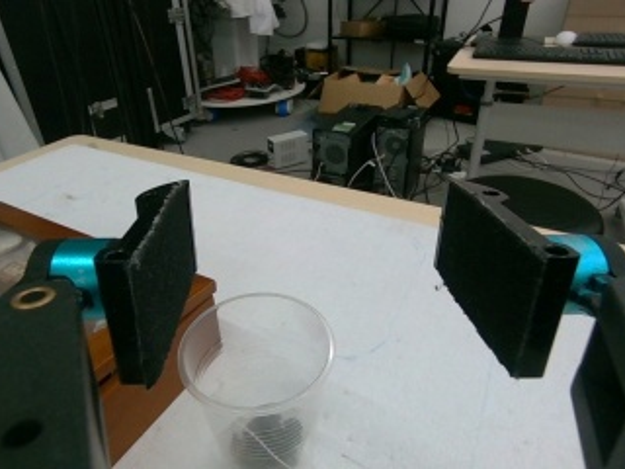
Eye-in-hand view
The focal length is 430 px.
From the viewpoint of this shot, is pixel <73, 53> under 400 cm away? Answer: yes
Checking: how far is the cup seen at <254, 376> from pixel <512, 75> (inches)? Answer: 49.4 in
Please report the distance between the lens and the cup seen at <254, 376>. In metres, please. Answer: 0.236 m
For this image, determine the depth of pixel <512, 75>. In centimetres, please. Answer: 121.5 cm
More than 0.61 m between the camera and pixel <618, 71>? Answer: yes
